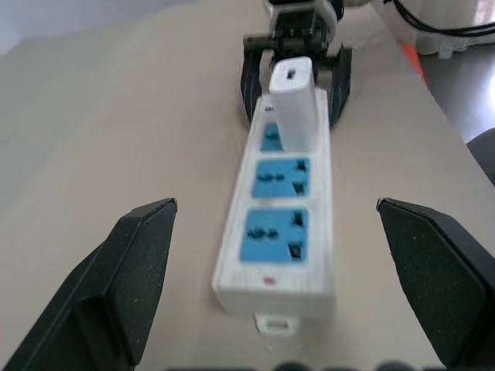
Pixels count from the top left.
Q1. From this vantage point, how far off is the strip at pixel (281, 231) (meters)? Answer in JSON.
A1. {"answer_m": 0.157}

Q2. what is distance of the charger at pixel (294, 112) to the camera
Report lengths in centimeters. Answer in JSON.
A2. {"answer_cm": 17.6}

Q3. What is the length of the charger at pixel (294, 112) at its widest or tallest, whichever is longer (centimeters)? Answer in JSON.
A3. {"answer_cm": 5.7}

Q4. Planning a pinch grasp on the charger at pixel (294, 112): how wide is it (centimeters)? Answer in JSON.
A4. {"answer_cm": 2.5}

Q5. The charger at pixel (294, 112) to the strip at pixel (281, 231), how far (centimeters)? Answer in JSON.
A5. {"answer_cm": 6.9}

